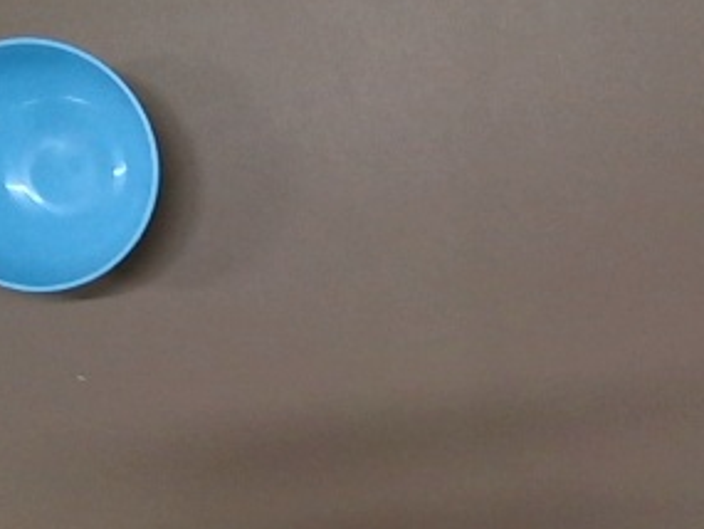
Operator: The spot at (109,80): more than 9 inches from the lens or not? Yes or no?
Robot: Yes
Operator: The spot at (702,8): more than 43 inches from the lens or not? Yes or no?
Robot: No
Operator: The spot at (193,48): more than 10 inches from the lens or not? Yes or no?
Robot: Yes
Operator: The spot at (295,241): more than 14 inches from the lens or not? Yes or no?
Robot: Yes
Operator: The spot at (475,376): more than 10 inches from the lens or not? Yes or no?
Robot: Yes
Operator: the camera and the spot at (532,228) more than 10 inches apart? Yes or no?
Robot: Yes
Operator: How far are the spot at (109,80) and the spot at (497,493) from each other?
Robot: ~12.9 inches
